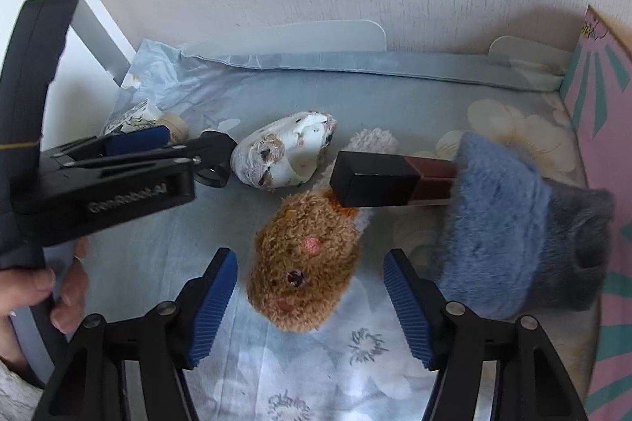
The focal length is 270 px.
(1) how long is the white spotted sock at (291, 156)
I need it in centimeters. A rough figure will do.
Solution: 8 centimeters
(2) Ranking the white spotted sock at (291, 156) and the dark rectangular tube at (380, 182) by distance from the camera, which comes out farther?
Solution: the white spotted sock
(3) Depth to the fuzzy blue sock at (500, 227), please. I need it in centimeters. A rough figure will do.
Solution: 10 centimeters
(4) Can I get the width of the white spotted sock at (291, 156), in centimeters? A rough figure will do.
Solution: 5 centimeters
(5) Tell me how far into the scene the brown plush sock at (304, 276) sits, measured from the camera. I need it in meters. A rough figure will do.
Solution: 0.12 meters
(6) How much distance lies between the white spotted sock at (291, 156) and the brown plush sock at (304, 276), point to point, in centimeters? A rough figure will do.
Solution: 9 centimeters
